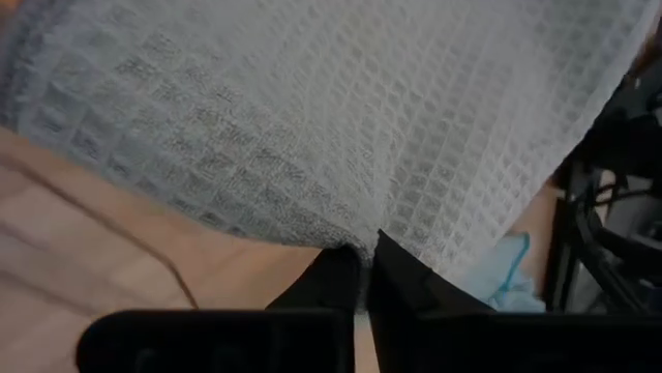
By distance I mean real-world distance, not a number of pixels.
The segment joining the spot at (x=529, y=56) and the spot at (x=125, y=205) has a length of 22 centimeters.
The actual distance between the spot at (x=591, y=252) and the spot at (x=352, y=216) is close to 53 centimeters.
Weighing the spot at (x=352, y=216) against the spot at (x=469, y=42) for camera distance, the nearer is the spot at (x=352, y=216).
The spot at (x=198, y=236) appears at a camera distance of 19 centimeters.
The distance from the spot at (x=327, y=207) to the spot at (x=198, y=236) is 12 centimeters.
